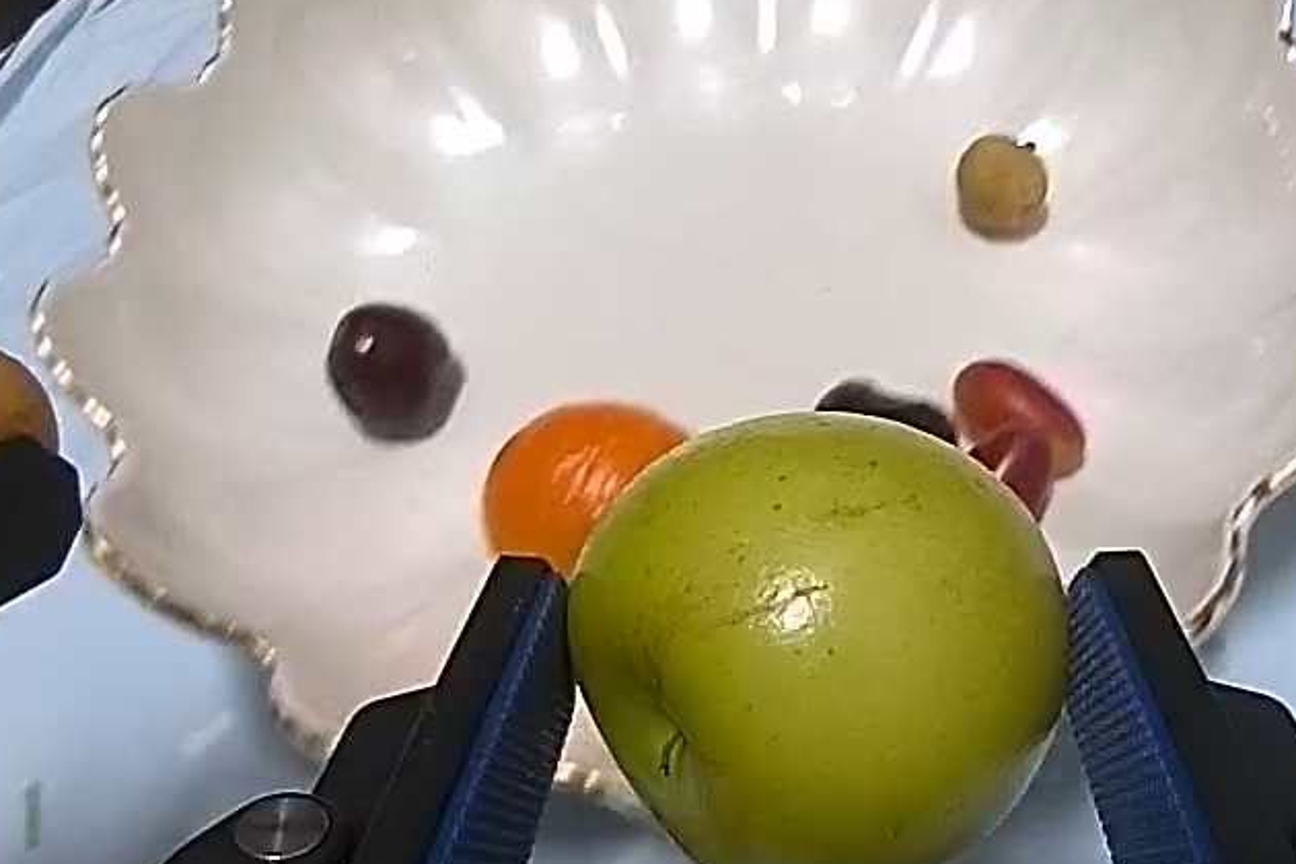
the white scalloped bowl at <644, 103> is the destination; in depth from the camera, the green apple goes farther
Vertical direction of the white scalloped bowl at <644, 103> from the green apple in the frame: up
